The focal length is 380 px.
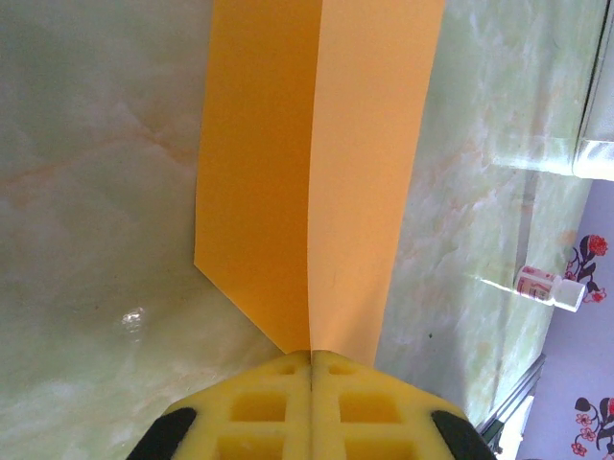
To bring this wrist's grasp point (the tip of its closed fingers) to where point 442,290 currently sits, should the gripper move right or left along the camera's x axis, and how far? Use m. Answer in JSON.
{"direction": "right", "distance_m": 0.085}

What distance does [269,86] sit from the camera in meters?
0.092

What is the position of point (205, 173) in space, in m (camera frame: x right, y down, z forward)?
(-0.027, -0.015, 0.100)

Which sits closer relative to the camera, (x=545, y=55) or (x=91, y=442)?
(x=91, y=442)

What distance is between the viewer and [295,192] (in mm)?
94

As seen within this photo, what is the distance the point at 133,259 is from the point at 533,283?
1.173 feet

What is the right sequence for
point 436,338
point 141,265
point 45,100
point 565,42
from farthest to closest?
point 565,42 → point 436,338 → point 141,265 → point 45,100

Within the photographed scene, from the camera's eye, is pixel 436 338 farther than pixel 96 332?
Yes

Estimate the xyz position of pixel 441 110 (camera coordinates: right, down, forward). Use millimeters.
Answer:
(65, -58, 182)

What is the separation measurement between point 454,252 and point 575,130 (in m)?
0.251

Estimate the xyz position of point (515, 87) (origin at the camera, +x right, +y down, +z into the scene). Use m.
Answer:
(0.134, -0.092, 0.240)

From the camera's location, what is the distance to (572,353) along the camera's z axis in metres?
0.585

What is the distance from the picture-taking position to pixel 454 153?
20.3cm

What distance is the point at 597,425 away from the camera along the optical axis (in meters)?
0.570

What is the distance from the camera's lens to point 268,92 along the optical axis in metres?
0.092

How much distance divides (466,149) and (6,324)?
21.3cm

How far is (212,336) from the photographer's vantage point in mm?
119

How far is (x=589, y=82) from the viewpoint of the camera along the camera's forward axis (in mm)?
366

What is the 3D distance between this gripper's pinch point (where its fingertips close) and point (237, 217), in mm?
39

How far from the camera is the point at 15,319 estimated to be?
80 mm

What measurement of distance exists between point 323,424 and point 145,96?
0.079 m

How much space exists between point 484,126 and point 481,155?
0.059 ft

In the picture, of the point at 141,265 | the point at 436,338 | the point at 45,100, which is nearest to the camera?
the point at 45,100

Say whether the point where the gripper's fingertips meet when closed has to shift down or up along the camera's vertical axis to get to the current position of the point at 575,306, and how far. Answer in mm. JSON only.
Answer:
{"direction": "down", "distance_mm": 37}

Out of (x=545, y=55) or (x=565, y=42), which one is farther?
(x=565, y=42)

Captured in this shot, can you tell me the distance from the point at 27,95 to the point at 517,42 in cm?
25.2

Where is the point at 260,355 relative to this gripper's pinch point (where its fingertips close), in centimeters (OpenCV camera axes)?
(-1.8, 1.6, 4.1)
